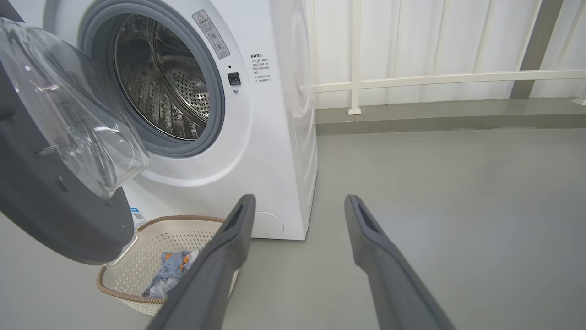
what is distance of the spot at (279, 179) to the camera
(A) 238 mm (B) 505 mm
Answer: (B)
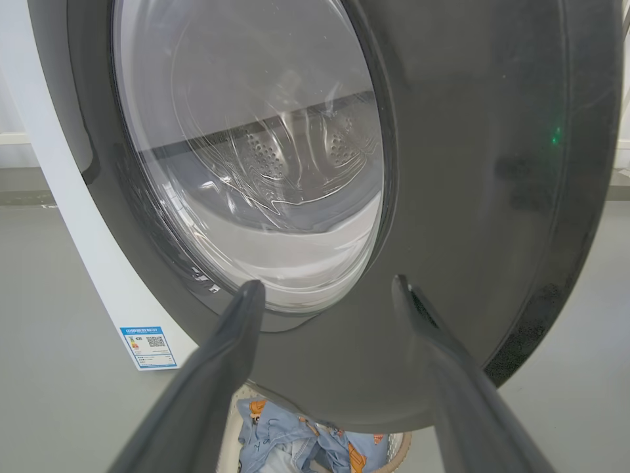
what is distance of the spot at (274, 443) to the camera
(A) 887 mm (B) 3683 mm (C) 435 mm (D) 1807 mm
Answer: (C)
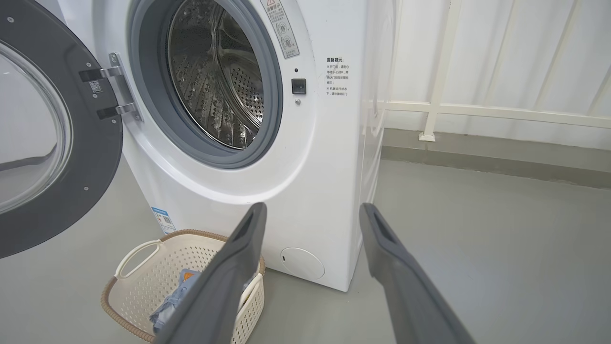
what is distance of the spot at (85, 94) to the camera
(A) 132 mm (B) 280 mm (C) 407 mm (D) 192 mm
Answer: (C)
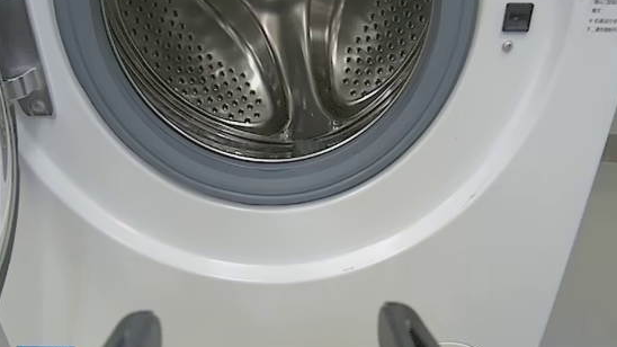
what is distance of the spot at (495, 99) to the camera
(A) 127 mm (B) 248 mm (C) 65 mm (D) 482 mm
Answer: (D)
